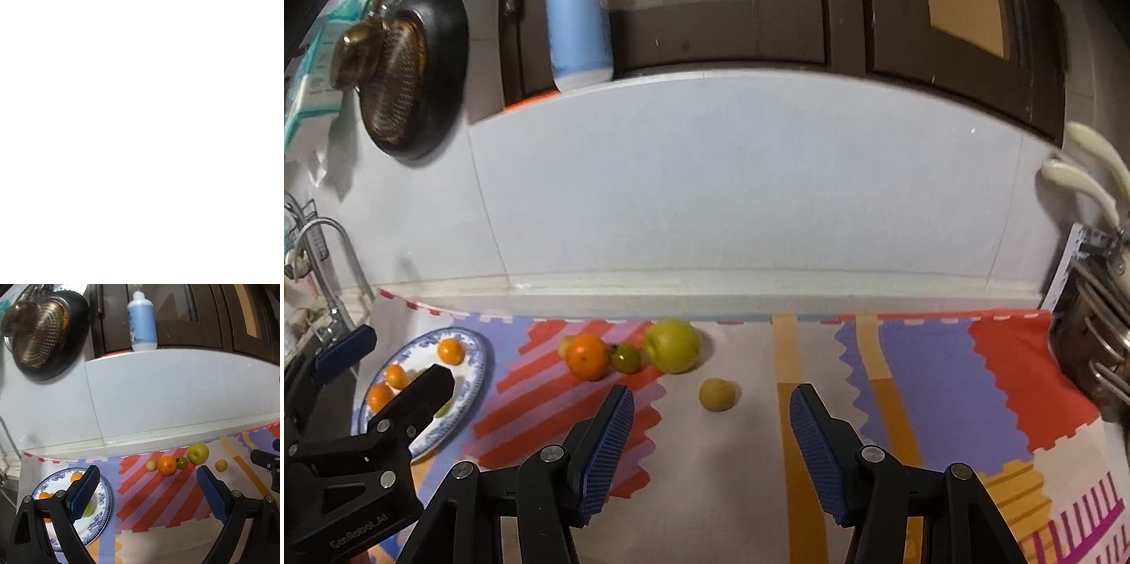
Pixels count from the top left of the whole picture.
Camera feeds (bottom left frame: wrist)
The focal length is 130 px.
distance camera the yellow-green apple at pixel 198,453
(a) 0.766 metres (b) 1.334 metres (c) 0.252 metres (d) 0.439 metres
=> c
Camera-to-small green fruit at pixel 182,462 range?
(a) 0.071 metres (b) 0.135 metres (c) 0.258 metres
=> c
If I'm looking through this camera, how far away is the pump bottle at pixel 141,320?
(a) 0.072 metres (b) 0.042 metres (c) 0.215 metres (d) 0.125 metres
=> c
Tell me how far into the scene the blue-and-white plate at pixel 104,499 sits, measured from the camera.
(a) 0.210 metres (b) 0.096 metres
=> a
